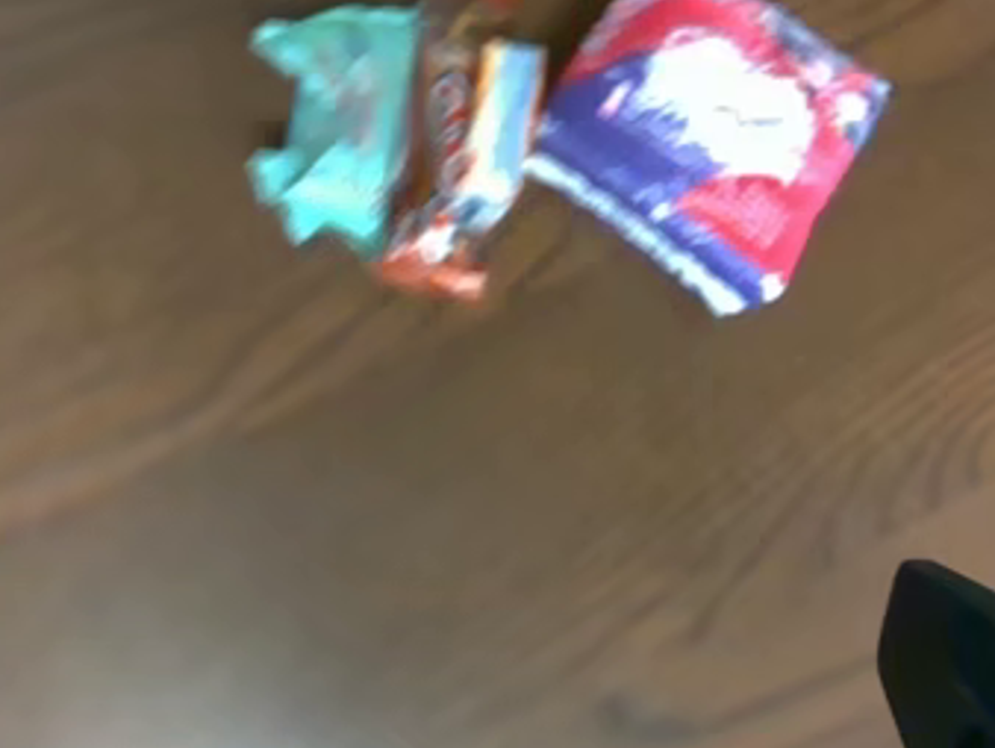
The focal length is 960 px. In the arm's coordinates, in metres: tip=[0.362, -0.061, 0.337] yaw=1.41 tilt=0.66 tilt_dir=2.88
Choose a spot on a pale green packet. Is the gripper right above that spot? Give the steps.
Pale green packet: pixel (340, 51)
Where the gripper would land: (313, 566)
Gap right in the picture ≈ 0.006 m
Gap up in the picture ≈ 0.231 m
Picture right, in the arm's axes = (cos(yaw), sin(yaw)) = (cos(1.41), sin(1.41)) = (0.160, 0.987)
Picture up, in the arm's axes = (-sin(yaw), cos(yaw)) = (-0.987, 0.160)
Move = gap right × picture right + gap up × picture up = 0.006 × (0.160, 0.987) + 0.231 × (-0.987, 0.160) = (-0.227, 0.043) m
New position = tip + move = (0.362, -0.061) + (-0.227, 0.043) = (0.135, -0.018) m
Distance to move = √((-0.227)² + 0.043²) = 0.231 m
Lined up (within 0.02 m)? 0.231 ≥ 0.02, so no
